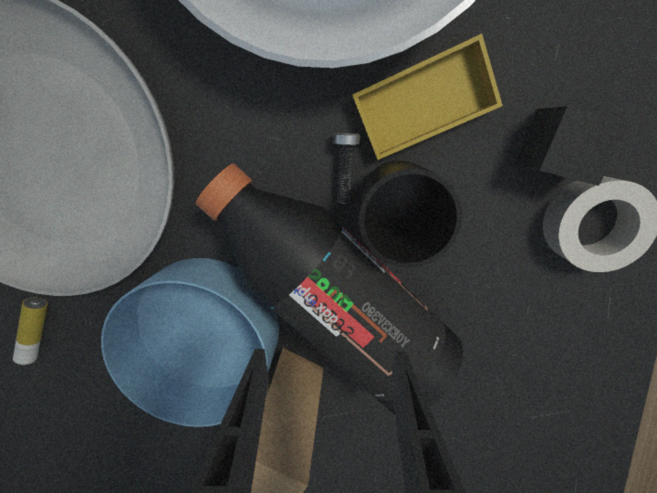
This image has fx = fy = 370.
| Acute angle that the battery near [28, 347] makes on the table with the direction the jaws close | 67° |
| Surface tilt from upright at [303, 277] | 79° |
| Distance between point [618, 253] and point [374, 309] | 14.3 centimeters |
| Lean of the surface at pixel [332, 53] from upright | 26° |
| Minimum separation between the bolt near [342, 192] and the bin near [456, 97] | 0.4 centimeters |
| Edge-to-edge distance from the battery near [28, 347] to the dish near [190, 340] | 6.4 centimeters |
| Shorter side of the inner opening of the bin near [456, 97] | 3.2 centimeters |
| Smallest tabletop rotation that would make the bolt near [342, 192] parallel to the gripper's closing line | 89° |
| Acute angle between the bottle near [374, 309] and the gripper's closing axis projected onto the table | 43° |
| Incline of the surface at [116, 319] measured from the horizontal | 89° |
